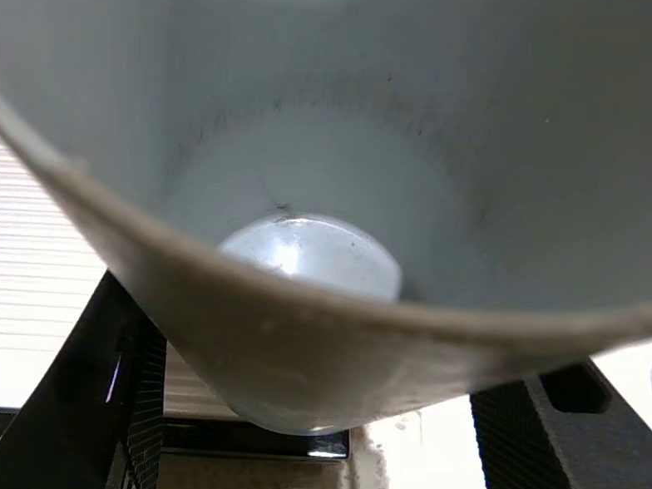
point (530, 483) depth (from camera):
3 inches.
point (614, 418) depth from viewpoint:
3 inches.
distance camera to point (387, 442):
9 inches.
range offset point (366, 456) behind point (112, 299):
5 inches.
camera depth of point (445, 459):
9 inches.
camera-to-point (363, 235) distance:
6 inches.
